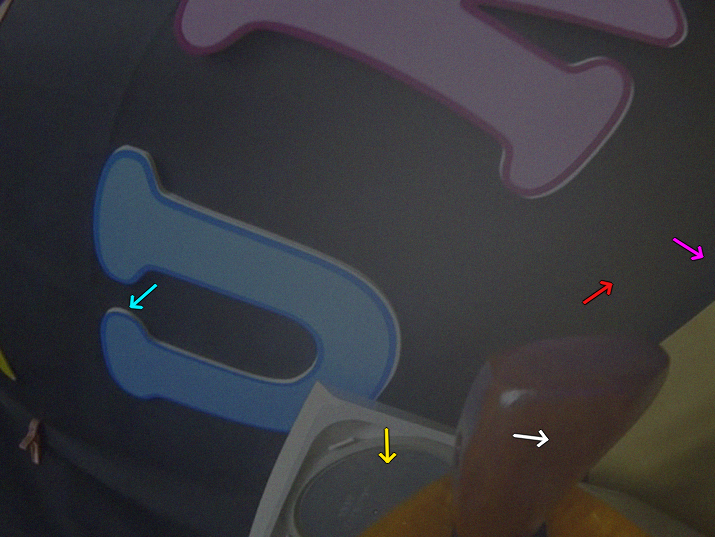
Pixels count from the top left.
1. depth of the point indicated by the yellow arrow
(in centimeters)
31.6cm.
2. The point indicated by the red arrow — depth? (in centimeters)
31.5cm.
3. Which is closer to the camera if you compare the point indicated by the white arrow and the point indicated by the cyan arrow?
The point indicated by the white arrow.
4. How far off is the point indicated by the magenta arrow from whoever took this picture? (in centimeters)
29.5cm.
